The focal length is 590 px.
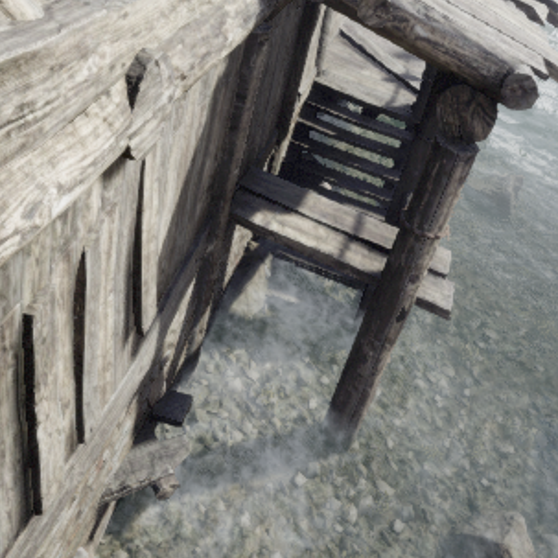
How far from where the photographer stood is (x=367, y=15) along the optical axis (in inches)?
182

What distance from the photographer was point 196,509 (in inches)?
272

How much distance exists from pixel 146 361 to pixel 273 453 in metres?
3.16

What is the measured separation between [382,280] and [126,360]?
289 centimetres

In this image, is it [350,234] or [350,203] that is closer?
[350,234]

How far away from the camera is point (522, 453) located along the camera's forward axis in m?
8.82

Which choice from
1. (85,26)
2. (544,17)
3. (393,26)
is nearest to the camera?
(85,26)

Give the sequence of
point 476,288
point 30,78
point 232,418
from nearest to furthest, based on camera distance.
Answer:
point 30,78 < point 232,418 < point 476,288

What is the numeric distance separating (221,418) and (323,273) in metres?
3.35

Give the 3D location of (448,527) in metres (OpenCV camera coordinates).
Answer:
(2.05, 2.93, 7.71)

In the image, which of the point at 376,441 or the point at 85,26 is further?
the point at 376,441

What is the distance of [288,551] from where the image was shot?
6956 mm

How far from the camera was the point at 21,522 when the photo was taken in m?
3.70

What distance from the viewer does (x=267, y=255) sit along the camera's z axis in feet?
30.6

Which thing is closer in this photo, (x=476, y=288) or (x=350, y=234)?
(x=350, y=234)

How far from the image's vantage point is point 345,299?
9880 mm

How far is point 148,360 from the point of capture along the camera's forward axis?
504 centimetres

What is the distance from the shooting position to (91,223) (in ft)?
10.3

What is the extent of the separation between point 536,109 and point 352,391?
1525cm

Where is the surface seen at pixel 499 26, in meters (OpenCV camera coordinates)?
(2.04, -2.33, 5.12)

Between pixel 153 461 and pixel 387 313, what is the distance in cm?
274

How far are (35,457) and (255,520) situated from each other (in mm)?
4176

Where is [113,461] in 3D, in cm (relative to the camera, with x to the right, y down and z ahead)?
(-144, 153, 545)
